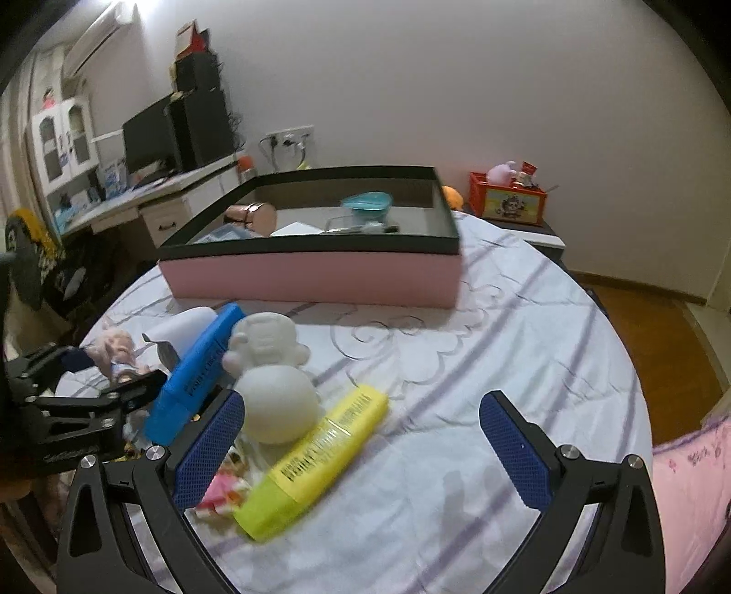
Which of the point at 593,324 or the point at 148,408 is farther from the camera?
the point at 593,324

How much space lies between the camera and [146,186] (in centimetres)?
102.5

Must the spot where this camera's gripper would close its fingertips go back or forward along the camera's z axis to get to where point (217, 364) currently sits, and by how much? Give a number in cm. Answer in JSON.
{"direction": "forward", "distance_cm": 2.1}

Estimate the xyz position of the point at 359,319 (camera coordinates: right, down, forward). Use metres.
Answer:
(0.000, 0.004, 0.204)

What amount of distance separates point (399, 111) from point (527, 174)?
627mm

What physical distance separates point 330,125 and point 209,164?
1.864 feet

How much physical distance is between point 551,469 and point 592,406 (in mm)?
115

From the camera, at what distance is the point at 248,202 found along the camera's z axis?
37.3cm

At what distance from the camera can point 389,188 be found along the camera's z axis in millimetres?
358

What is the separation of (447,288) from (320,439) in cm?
13.3

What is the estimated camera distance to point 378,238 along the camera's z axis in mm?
181

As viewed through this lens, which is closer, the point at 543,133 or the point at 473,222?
the point at 473,222

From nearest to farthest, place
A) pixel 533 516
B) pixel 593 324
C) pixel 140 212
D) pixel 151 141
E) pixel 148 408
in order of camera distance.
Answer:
pixel 533 516
pixel 148 408
pixel 593 324
pixel 140 212
pixel 151 141

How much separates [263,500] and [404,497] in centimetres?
6.4

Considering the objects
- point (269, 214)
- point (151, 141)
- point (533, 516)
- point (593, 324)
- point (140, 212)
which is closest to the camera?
point (533, 516)

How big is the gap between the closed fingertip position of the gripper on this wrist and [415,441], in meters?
0.039

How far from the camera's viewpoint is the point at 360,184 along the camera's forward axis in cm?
36.3

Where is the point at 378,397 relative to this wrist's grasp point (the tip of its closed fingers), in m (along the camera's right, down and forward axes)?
(0.009, 0.007, 0.013)

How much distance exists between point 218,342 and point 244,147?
1.414 metres

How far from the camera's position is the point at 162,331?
139 millimetres

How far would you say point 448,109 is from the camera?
3.039 ft

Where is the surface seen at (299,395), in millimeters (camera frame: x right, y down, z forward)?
(-28, 38, 126)

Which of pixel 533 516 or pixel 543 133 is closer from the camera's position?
pixel 533 516

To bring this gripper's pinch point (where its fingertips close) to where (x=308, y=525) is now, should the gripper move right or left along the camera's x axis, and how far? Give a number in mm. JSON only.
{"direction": "left", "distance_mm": 24}

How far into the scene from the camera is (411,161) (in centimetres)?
112.3

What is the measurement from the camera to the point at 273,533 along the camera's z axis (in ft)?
0.313

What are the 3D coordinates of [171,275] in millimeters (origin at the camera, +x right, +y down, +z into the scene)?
(-184, -37, 230)
